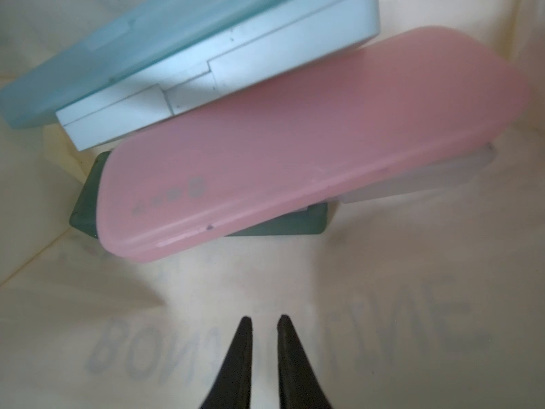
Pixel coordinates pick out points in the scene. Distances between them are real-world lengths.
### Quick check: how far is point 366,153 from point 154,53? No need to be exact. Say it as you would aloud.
four inches

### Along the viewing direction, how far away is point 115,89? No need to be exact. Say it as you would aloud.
five inches

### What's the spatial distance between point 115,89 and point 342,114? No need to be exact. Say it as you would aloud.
five inches

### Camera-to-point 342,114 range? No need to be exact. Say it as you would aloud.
four inches

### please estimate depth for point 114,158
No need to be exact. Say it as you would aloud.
five inches

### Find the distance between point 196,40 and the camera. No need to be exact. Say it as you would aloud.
four inches

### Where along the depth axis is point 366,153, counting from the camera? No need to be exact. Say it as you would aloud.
four inches

